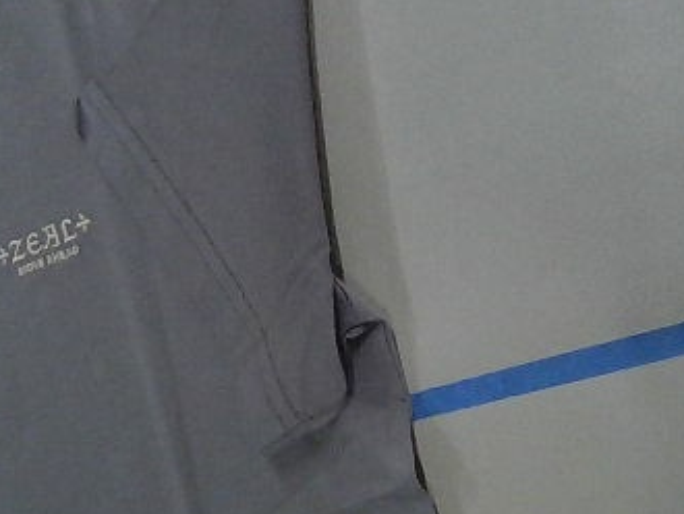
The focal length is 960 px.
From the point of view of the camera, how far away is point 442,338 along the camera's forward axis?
1.098 feet

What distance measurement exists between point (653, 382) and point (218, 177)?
18.2 centimetres

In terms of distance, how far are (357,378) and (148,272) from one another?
0.103m

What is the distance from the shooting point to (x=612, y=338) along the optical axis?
1.006ft

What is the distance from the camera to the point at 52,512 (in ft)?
1.352

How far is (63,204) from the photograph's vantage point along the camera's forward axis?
41.5 cm

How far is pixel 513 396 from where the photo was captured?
0.321 metres

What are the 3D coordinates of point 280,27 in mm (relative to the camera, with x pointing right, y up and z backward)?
(-23, 86, -368)

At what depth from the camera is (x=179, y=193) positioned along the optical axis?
1.271ft

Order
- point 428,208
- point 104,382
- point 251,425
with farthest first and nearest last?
point 104,382 > point 251,425 > point 428,208

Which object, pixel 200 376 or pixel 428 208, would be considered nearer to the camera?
pixel 428 208

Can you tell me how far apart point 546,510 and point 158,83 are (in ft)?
0.734

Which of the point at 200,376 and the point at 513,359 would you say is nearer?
the point at 513,359

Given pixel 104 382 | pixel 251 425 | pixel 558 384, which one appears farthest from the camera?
pixel 104 382

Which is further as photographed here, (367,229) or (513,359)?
(367,229)

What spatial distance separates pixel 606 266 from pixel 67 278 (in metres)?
0.227

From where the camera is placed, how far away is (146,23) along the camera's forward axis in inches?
15.65

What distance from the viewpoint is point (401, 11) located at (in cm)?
34.6

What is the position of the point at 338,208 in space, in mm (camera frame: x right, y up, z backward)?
(-1, 18, -356)

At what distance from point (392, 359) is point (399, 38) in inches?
4.52

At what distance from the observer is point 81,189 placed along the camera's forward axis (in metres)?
0.411

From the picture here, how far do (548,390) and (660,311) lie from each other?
0.045 meters

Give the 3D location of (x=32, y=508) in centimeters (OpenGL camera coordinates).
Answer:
(-13.3, -10.8, -41.8)
